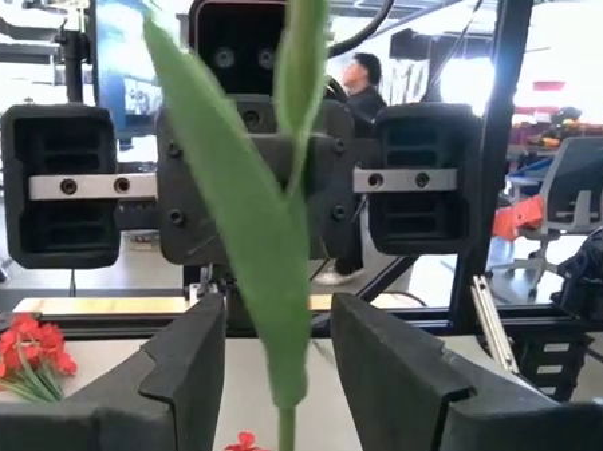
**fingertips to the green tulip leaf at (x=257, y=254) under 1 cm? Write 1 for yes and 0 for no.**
0

